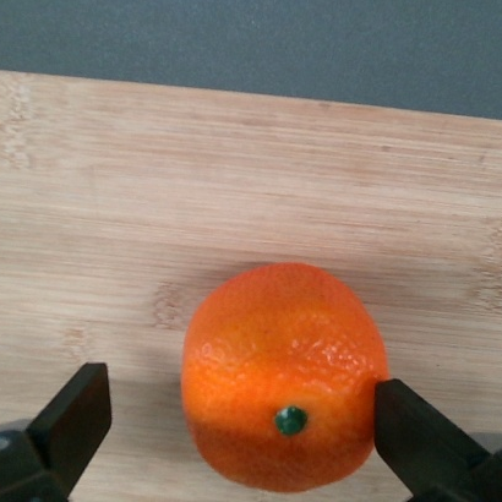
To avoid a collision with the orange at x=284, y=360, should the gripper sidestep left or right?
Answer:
Left
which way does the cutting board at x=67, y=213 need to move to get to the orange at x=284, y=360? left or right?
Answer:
Right
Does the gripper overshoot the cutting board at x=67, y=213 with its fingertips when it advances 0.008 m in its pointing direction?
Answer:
No
